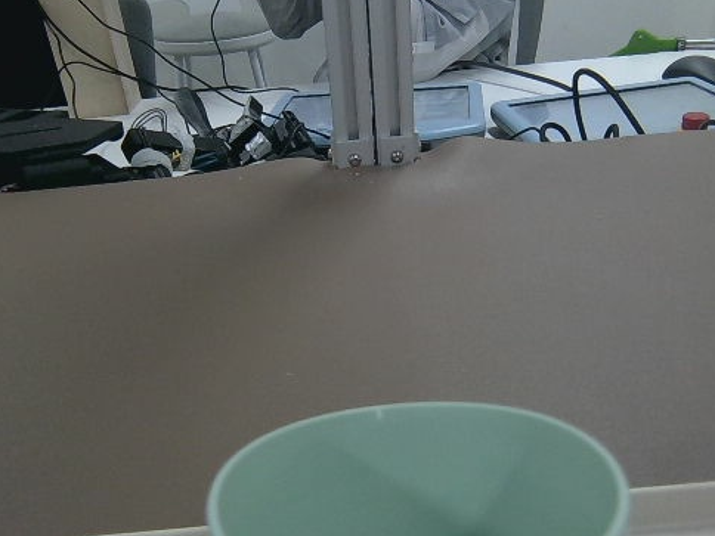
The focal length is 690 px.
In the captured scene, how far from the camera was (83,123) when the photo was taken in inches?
26.07

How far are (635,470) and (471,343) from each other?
0.102 meters

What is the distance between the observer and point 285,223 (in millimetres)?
473

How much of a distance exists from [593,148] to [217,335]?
0.353m

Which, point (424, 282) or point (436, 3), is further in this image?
point (436, 3)

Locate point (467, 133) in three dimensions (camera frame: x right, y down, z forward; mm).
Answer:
(136, -165, 851)

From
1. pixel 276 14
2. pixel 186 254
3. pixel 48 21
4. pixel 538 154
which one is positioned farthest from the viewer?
pixel 276 14

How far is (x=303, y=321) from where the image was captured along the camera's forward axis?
0.365 meters

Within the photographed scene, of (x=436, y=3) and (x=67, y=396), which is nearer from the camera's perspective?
(x=67, y=396)

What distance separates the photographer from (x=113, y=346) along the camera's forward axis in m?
0.358

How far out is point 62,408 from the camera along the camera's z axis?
12.47 inches

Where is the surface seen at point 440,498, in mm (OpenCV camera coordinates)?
(22, 60, 175)

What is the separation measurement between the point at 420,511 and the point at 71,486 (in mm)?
164

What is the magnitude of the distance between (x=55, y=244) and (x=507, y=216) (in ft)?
1.005

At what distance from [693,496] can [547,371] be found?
0.092m

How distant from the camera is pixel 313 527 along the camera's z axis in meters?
0.167

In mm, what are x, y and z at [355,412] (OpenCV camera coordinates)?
(-1, 37, 174)

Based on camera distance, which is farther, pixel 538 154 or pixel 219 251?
pixel 538 154

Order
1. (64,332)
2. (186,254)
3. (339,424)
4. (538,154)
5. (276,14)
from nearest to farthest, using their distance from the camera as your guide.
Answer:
(339,424)
(64,332)
(186,254)
(538,154)
(276,14)

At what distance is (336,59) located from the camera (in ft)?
1.662

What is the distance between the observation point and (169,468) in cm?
27.7

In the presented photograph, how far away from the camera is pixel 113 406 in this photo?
31.5 cm

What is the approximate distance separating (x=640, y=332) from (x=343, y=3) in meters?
0.305
